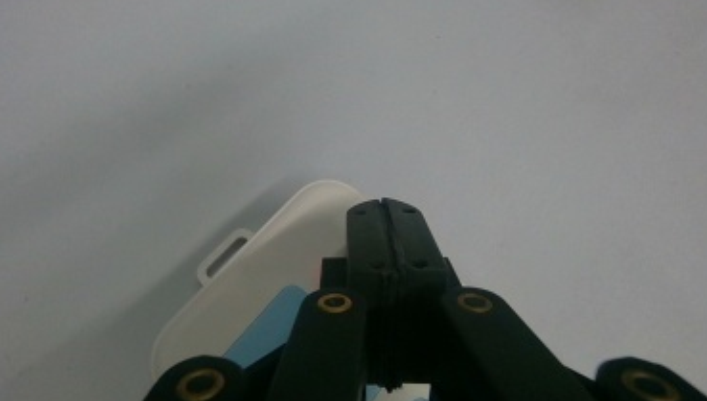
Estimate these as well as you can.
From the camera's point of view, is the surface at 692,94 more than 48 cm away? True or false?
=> False.
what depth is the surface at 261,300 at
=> Maybe 10.1 cm.
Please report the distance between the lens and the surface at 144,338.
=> Roughly 11.9 cm from the viewpoint.
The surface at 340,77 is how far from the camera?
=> Estimated at 16.3 cm.
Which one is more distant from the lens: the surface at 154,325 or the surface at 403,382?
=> I think the surface at 154,325.
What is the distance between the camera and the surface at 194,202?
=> Approximately 13.5 cm.
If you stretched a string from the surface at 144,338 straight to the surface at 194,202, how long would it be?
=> approx 4.4 cm
